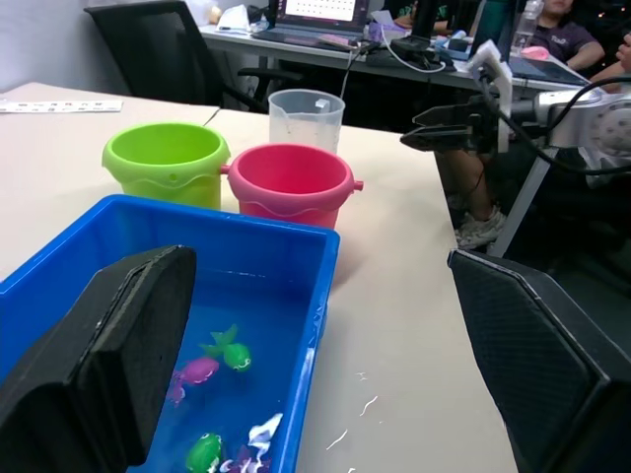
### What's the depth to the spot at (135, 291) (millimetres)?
65 mm

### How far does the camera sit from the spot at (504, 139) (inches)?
16 in

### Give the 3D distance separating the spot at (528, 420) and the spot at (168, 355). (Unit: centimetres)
7 cm

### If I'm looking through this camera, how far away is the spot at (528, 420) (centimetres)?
7 cm

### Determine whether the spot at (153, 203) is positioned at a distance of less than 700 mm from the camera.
yes

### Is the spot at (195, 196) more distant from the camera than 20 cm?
yes

